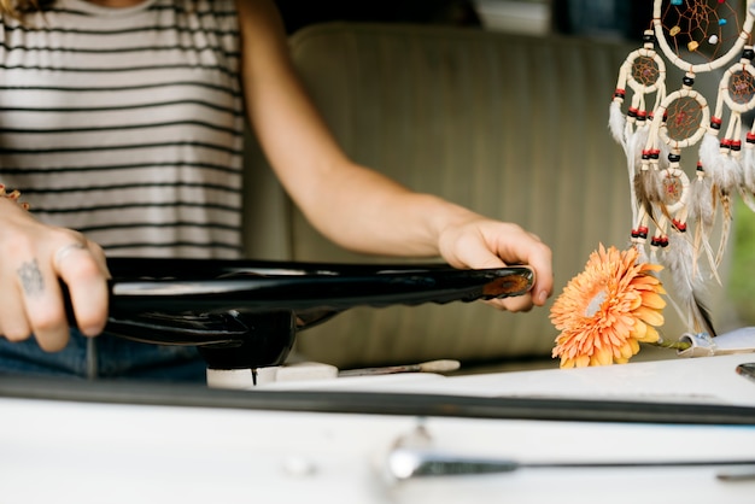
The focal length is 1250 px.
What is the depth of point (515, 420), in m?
0.87
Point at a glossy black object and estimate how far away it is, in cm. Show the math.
Location: (273, 302)
Opposite edges: (110, 312), (530, 280)
Size in the image = √((530 − 110)² + (312 − 280)²) = 421 px
Actual size ≈ 33.1 cm
Distance from the camera = focal length × actual size ÷ size in the image = 1250 × 33.1 ÷ 421 = 98.3 cm
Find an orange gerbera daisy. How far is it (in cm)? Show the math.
Location: (608, 310)
Opposite edges: (563, 367), (644, 263)
Size in the image = √((644 − 563)² + (367 − 263)²) = 132 px
Actual size ≈ 11.2 cm
Distance from the camera = focal length × actual size ÷ size in the image = 1250 × 11.2 ÷ 132 = 106.1 cm
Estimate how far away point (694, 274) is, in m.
1.10
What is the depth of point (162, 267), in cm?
124.7
